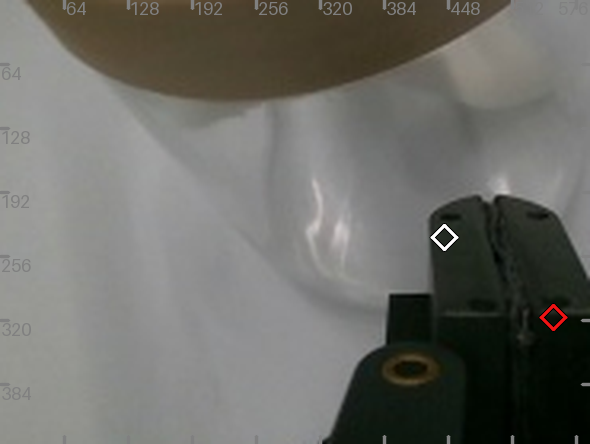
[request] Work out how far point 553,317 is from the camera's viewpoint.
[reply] 7.2 centimetres
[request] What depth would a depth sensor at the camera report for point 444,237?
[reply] 9.4 centimetres
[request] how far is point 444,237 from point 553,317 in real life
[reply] 2.4 centimetres
